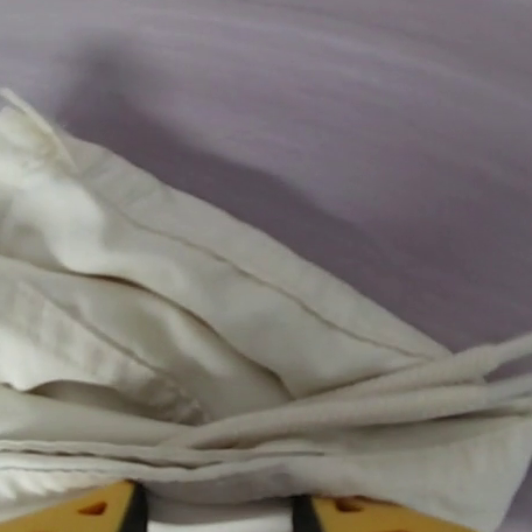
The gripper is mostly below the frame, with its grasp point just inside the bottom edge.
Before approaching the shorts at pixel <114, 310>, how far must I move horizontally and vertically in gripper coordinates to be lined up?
25 mm to the left, 31 mm up
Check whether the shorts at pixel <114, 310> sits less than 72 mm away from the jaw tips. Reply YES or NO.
YES
